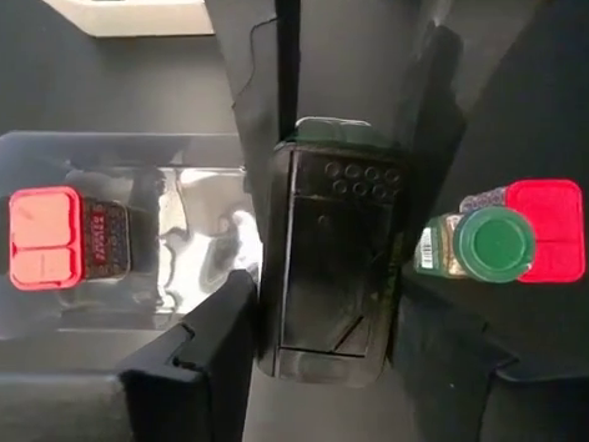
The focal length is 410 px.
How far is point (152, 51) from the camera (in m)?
0.352
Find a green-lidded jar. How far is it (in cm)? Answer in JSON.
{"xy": [493, 235], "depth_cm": 21.8}
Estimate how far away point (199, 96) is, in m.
0.349
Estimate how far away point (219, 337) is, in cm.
6.8
